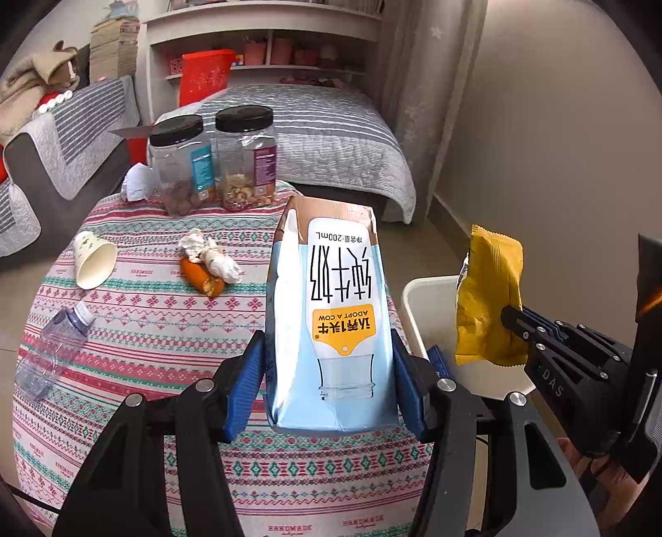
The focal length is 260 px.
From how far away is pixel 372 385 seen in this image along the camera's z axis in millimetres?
96

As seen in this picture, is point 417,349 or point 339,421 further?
point 417,349

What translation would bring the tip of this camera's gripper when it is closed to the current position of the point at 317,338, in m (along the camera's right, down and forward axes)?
(-0.003, -0.008, -0.027)

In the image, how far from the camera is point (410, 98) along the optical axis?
52.4 cm

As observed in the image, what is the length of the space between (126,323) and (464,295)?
1.274ft

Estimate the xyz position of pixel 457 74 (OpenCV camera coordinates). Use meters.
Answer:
(0.351, -0.532, 0.456)

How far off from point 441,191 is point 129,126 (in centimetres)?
142.7

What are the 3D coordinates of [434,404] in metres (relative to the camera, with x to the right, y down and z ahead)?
(0.036, 0.043, 0.071)

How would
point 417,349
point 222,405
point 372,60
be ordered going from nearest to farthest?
point 222,405
point 417,349
point 372,60

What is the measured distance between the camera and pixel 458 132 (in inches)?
28.38

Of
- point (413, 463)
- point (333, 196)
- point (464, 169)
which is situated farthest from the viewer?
point (464, 169)

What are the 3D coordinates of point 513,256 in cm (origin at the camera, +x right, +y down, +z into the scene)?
(16.8, -1.5, 18.4)

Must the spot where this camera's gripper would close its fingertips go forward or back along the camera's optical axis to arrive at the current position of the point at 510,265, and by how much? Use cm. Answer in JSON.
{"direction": "forward", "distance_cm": 4.7}

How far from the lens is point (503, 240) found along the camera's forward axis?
0.638ft

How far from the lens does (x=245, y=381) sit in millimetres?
82

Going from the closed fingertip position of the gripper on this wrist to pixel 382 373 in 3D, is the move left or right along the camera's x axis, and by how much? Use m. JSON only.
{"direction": "right", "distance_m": 0.024}

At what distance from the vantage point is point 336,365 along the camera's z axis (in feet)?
0.325

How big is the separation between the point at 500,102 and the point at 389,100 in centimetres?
36.1

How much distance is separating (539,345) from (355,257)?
4.97 inches

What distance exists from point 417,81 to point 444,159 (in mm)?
255

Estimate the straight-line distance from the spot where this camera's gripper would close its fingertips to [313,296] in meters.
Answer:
0.032

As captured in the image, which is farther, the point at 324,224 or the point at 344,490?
the point at 344,490

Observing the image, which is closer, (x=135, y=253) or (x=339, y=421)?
(x=339, y=421)

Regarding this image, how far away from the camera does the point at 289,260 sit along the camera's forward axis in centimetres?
11.4

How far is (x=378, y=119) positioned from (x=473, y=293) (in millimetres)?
526

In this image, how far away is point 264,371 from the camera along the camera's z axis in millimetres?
105

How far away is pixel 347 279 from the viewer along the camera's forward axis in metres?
0.115
